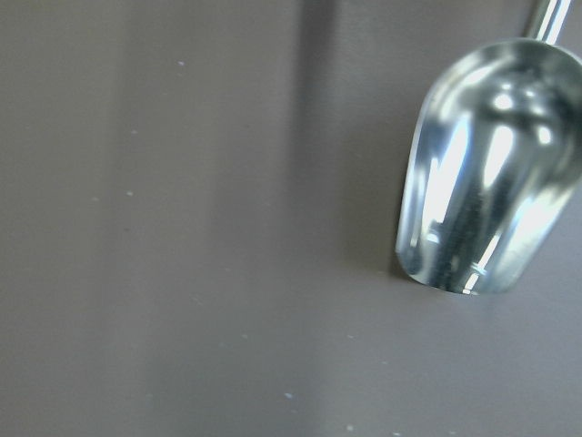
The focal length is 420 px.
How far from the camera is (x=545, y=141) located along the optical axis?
0.248m

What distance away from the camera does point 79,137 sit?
29.1 centimetres

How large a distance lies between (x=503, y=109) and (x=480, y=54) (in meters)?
0.037

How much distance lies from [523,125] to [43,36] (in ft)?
1.077

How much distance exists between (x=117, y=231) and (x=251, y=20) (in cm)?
17.2

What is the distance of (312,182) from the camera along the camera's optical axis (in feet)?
0.917

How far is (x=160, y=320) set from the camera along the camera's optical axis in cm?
27.7

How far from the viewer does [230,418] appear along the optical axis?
26.9 centimetres

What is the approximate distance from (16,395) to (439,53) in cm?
36.3

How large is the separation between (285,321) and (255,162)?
107mm

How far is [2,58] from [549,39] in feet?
1.174

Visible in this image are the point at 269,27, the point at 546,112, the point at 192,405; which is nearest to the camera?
the point at 546,112

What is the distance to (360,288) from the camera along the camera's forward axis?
27.2cm

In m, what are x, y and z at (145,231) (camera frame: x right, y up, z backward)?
(-0.098, -0.010, -0.283)

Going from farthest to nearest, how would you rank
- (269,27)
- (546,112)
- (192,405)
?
(269,27)
(192,405)
(546,112)

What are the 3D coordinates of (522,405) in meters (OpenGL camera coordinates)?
(0.143, -0.117, -0.260)

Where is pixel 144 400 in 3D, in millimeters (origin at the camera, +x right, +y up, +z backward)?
(-96, -119, -273)

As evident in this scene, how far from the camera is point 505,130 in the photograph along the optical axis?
25.5cm

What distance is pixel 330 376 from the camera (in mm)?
268

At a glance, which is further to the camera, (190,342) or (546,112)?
(190,342)

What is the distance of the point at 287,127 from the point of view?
28.4 centimetres

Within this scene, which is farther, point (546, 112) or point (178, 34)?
point (178, 34)

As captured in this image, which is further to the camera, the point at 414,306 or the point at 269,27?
the point at 269,27
